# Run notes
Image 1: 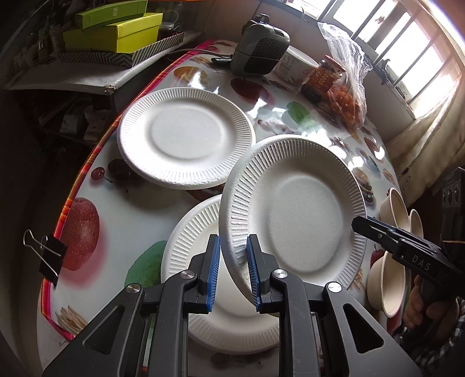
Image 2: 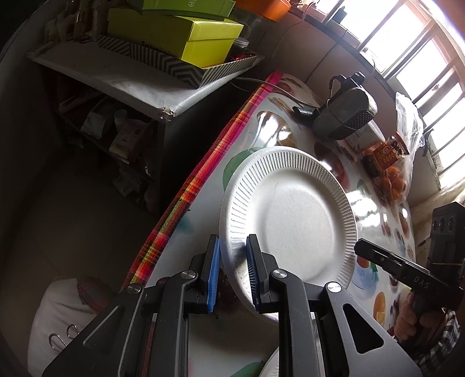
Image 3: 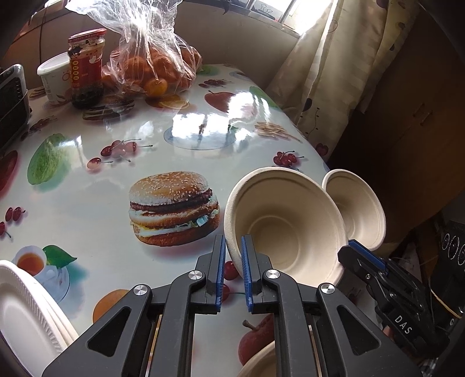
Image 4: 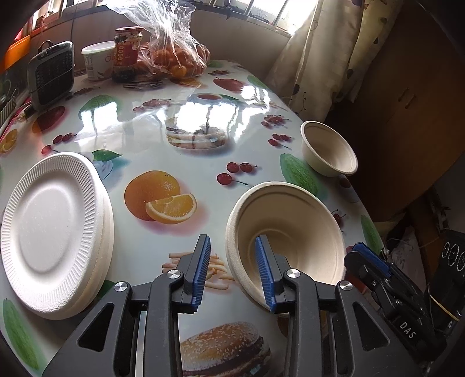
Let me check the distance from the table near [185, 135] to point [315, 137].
I get 0.250 meters.

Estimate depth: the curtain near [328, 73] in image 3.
Close to 0.341 meters.

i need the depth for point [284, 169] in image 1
About 0.163 meters from the camera.

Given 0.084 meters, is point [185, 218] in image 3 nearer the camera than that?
Nope.

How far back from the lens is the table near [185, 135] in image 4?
That's 0.247 meters.

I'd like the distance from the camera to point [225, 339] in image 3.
I'd estimate 0.122 meters.

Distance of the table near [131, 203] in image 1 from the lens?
Roughly 0.164 meters from the viewpoint.

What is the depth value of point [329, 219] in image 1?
0.169 meters from the camera.

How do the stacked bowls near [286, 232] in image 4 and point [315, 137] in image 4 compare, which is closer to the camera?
The stacked bowls near [286, 232] in image 4 is closer.

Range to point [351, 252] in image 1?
I'd estimate 0.159 meters.

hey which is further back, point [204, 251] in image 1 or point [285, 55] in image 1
The more distant is point [285, 55] in image 1.

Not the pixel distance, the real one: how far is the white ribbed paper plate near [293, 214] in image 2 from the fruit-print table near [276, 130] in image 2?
About 0.144 meters.

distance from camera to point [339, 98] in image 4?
Close to 0.747 meters.

